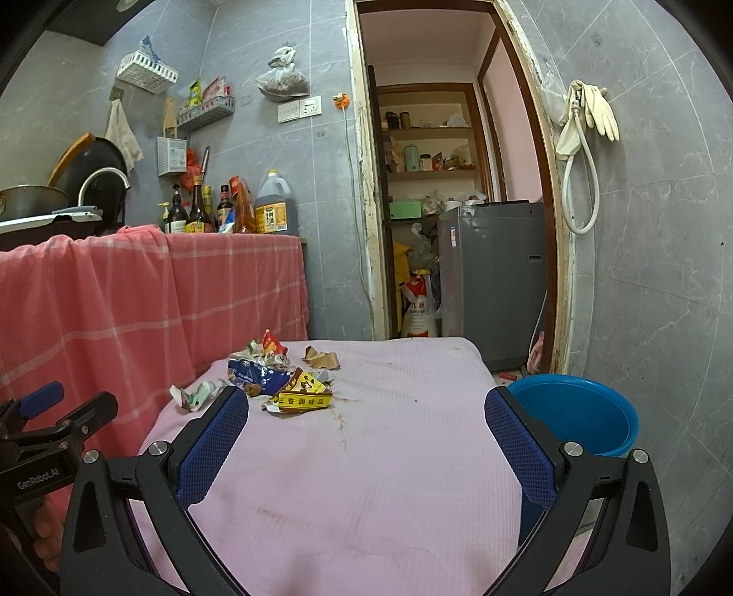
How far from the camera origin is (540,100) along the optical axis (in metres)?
0.690

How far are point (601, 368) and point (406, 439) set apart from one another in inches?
37.99

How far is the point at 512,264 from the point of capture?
119.1 centimetres

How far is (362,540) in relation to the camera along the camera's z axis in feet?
0.458

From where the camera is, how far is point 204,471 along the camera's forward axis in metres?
0.067

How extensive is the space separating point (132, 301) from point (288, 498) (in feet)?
1.003

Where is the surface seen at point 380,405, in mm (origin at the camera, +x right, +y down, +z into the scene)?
(18, 111, 303)

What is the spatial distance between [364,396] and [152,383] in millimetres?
307

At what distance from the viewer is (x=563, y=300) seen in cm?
85.5

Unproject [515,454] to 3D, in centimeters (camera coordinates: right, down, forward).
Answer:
(5.1, 5.0, 7.6)

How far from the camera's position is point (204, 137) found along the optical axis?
2.980ft

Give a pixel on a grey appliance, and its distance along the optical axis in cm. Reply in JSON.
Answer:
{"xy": [495, 280], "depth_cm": 121.6}

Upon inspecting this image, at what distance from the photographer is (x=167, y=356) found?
344mm

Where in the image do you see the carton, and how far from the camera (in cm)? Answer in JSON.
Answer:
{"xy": [194, 394], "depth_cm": 31.3}

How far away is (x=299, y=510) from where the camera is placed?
16.5 cm

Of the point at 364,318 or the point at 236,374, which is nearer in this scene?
the point at 236,374

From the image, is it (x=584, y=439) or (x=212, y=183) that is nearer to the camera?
(x=584, y=439)

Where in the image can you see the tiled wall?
(664, 275)

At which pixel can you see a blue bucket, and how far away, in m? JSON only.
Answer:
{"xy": [577, 415], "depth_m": 0.418}

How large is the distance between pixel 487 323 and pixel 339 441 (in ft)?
3.900
